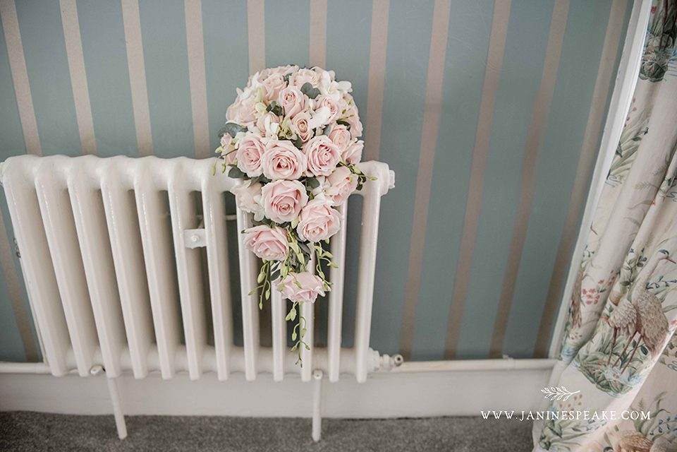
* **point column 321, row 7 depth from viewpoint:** 1.2 m.
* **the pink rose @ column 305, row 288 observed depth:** 1.1 m.
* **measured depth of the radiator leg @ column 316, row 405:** 1.5 m.
